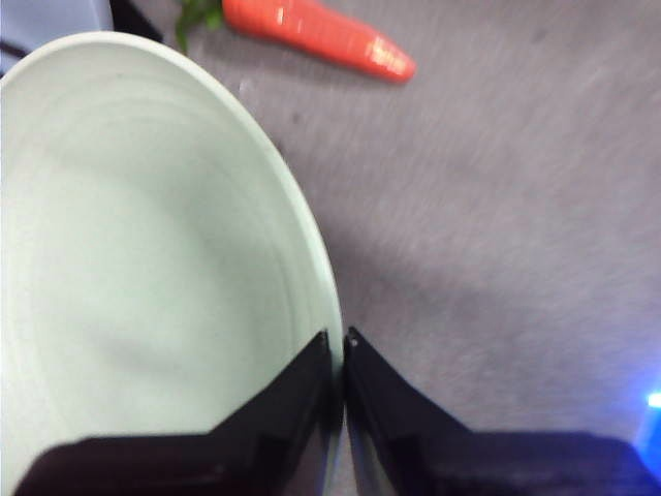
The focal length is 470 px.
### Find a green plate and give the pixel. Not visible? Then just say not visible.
(146, 259)

